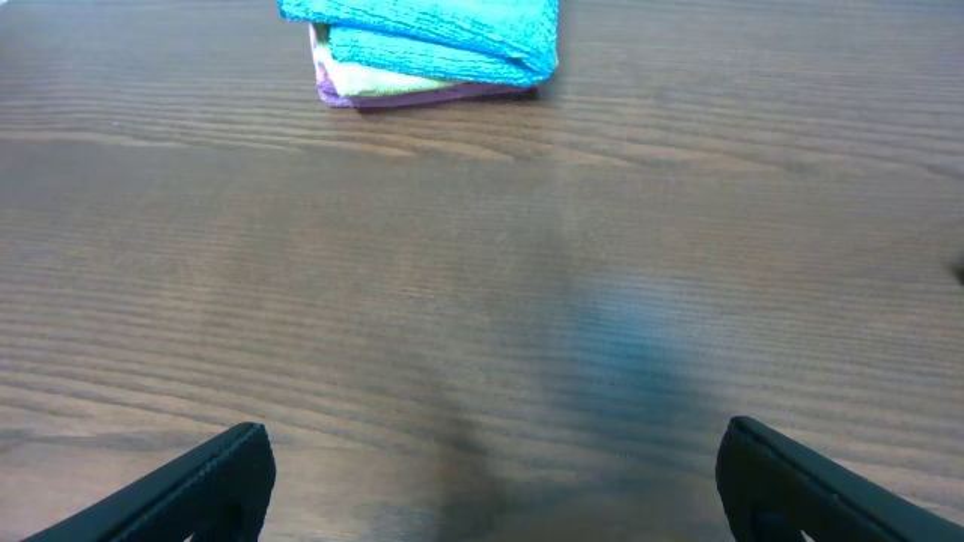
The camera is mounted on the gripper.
Within 0.03 m, is the end effector aimed at the fabric at (463, 39)?
A: Yes
B: No
B: No
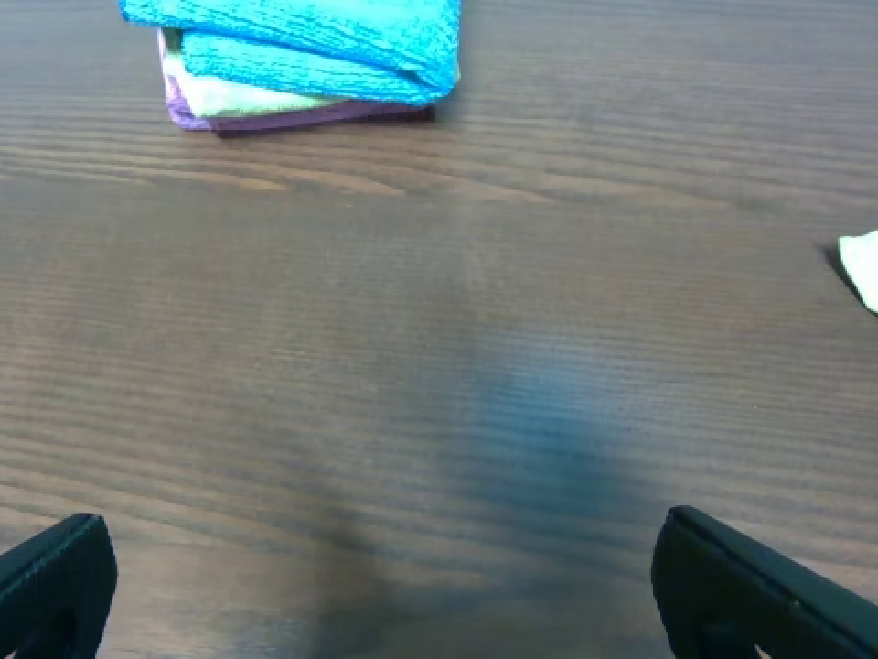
Within 0.03 m, is the end effector aimed at the fabric at (353, 48)?
A: No
B: Yes
A: No
